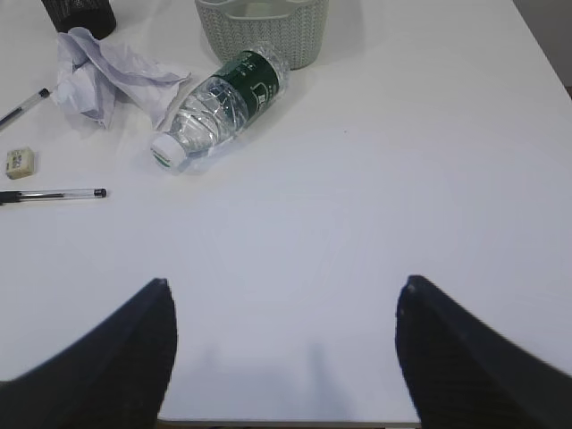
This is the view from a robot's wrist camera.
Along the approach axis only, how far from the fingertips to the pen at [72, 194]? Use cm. 30.0cm
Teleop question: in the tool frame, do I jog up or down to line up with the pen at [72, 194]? down
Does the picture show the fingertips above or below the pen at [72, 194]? below
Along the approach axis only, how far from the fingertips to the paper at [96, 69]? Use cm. 39.4cm
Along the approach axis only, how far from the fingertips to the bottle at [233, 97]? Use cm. 34.0cm
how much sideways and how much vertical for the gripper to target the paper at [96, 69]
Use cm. 19.3cm left, then 0.3cm up
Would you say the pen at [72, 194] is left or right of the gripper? left
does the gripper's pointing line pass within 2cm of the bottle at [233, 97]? no
